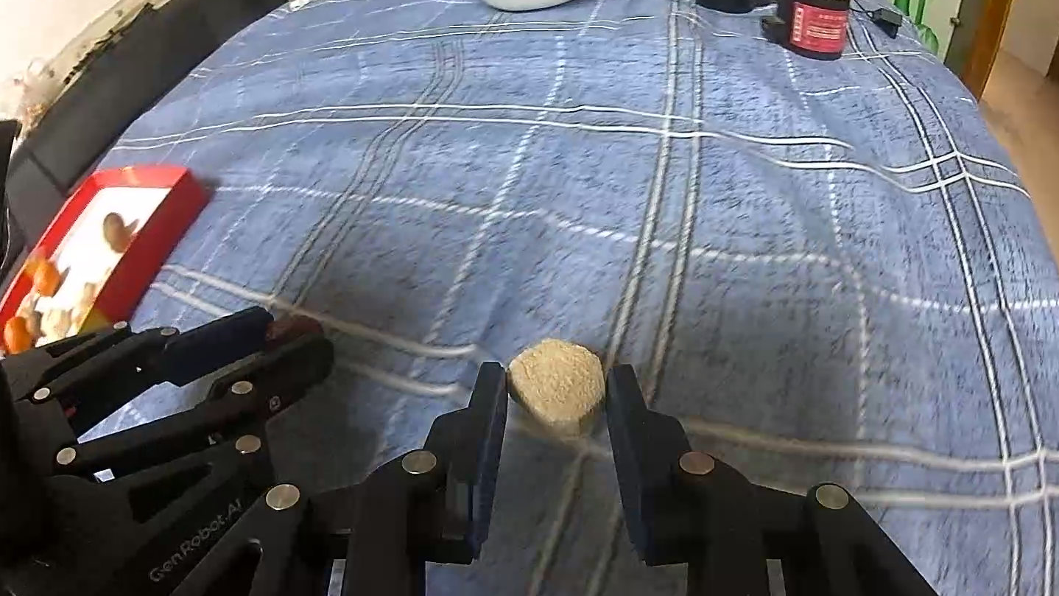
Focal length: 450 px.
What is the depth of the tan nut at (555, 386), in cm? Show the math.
Physical span ≈ 2.3 cm
Endpoints: (536, 422), (578, 344)
Span in pixels = √((578 − 536)² + (422 − 344)²) = 89 px
Distance from the camera = focal length × physical span ÷ span in pixels = 450 × 2.3 ÷ 89 = 11.6 cm
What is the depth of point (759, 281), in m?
0.151
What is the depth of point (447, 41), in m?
0.318
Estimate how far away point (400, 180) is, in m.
0.213
